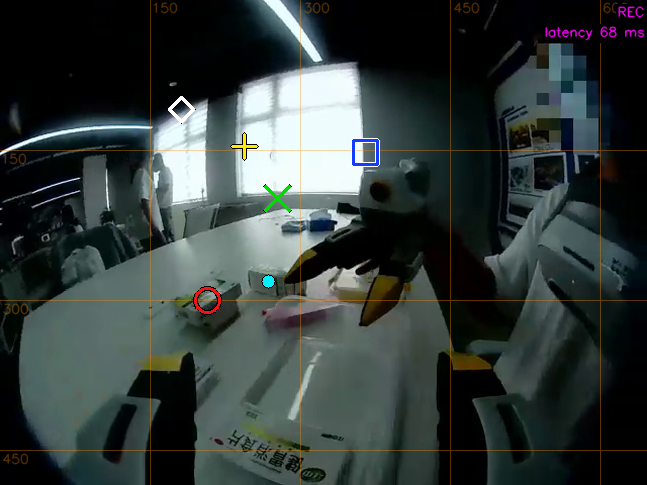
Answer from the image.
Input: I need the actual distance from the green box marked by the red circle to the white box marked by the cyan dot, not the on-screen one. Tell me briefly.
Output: ~0.15 metres
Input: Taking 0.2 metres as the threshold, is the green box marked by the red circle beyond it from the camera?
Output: Yes.
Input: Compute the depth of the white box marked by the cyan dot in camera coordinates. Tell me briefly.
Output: It's 0.45 metres away.
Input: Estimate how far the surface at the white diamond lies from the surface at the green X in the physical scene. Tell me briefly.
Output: Somewhere around 2.99 metres.
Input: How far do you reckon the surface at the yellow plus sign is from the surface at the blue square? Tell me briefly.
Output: roughly 1.74 metres
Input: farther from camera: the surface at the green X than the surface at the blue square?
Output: Yes.
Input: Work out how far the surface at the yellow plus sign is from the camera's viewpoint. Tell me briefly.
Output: About 2.68 metres from the camera.
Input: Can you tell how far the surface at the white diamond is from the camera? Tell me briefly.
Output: Depth: 2.75 metres.
